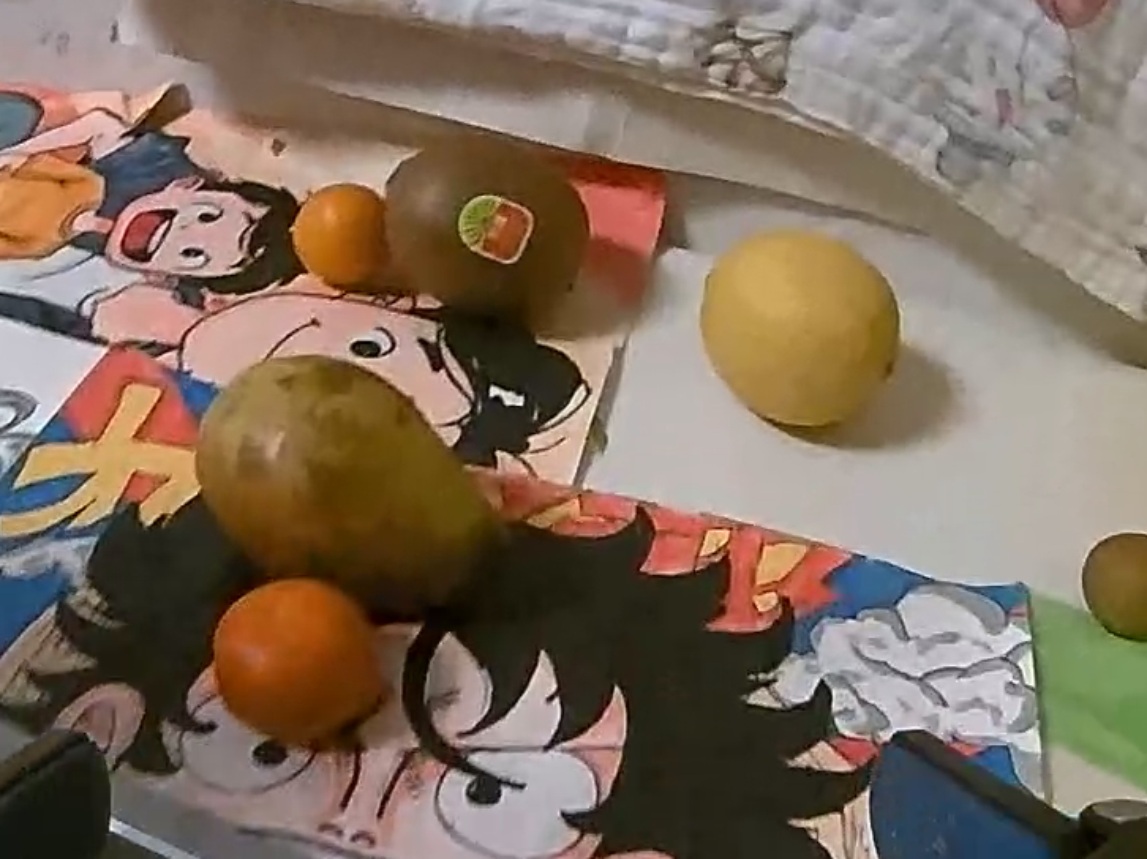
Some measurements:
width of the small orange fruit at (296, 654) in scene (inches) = 1.3
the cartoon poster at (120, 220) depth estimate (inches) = 16.0
